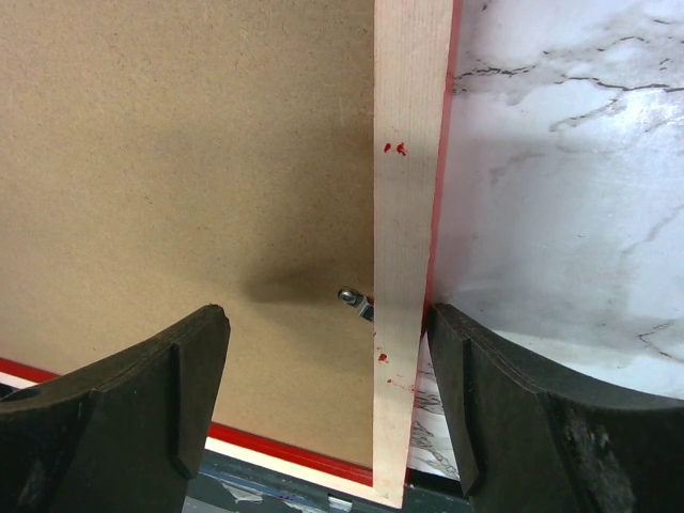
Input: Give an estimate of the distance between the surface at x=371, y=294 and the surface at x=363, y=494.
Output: 0.130 m
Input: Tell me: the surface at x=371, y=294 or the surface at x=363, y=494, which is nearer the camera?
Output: the surface at x=371, y=294
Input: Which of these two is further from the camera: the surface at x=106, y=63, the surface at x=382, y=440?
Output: the surface at x=382, y=440
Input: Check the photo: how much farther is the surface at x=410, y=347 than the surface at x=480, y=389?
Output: 0.047 m
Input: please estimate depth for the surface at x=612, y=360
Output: 0.140 m
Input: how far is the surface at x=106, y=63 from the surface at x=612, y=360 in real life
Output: 0.190 m
